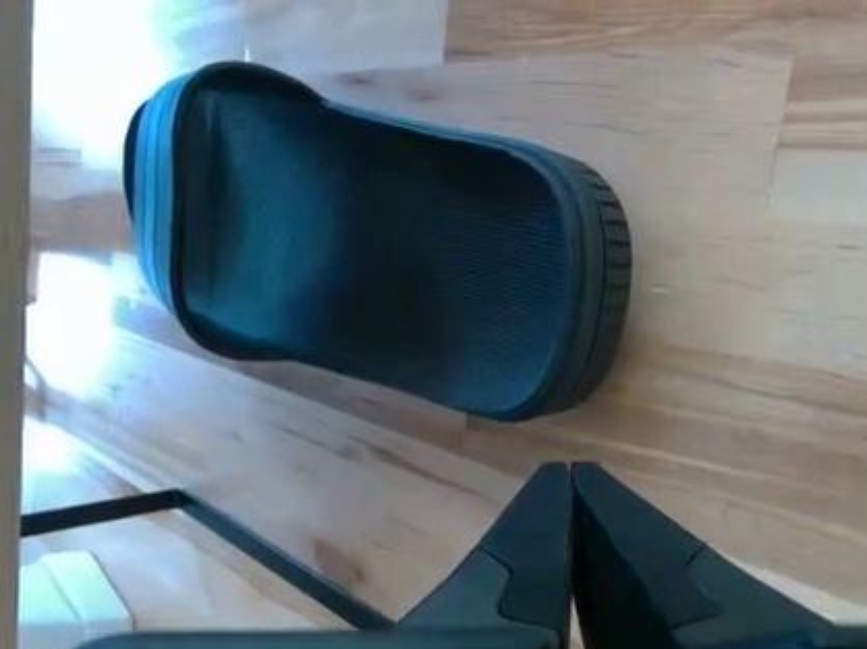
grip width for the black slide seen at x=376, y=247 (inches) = 3.3
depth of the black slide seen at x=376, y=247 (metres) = 0.221
